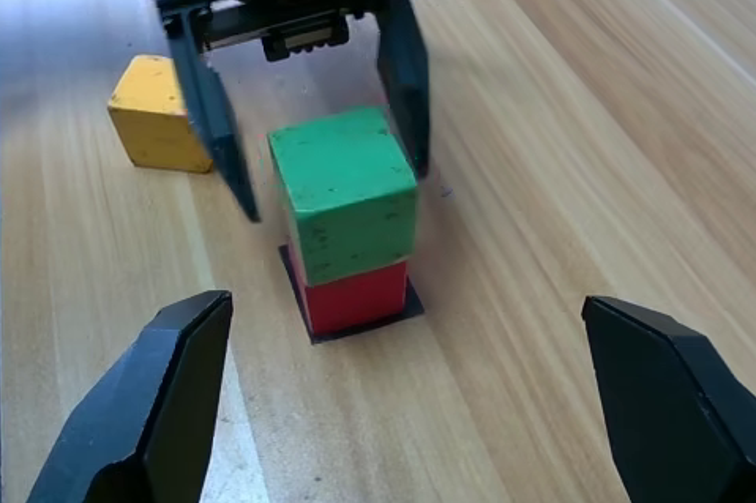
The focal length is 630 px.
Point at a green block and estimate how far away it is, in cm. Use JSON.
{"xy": [349, 183], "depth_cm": 19.9}
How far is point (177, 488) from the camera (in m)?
0.093
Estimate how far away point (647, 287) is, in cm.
26.6
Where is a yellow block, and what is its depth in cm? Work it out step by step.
Position in the image: (149, 115)
Edge pixels: (131, 64), (173, 169)
Size in pixels = √((173 - 131)² + (169 - 64)²) = 113 px
Real size ≈ 5.2 cm
Depth = focal length × real size / size in pixels = 630 × 5.2 / 113 = 29.0 cm
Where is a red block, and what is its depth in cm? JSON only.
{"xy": [359, 300], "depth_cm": 24.3}
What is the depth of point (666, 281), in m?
0.268
